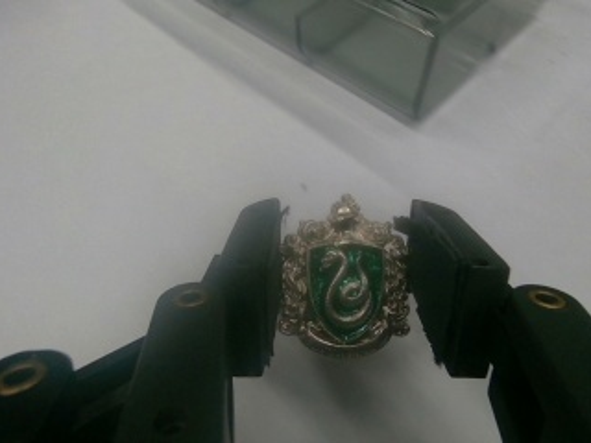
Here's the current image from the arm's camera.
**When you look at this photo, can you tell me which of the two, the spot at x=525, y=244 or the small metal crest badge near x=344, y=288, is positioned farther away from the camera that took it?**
the spot at x=525, y=244

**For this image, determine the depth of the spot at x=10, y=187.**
approximately 15.5 cm

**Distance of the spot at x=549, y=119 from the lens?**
approximately 16.4 cm

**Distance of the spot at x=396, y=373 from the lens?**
approximately 11.4 cm

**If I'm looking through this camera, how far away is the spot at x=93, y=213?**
approximately 14.7 cm

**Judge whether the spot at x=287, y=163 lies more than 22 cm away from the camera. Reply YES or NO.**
NO

